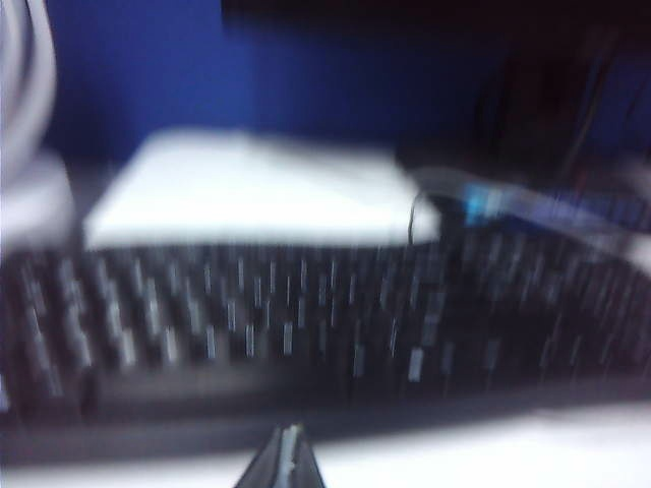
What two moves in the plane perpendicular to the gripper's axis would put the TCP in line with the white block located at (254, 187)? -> 6.8 centimetres to the left; 8.2 centimetres down
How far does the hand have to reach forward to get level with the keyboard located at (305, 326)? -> about 13.0 centimetres
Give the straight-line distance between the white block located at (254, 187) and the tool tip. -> about 35.4 centimetres
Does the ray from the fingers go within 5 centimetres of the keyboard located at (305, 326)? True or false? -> false
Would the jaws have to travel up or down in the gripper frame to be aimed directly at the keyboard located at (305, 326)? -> down
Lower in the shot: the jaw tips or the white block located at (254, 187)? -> the jaw tips
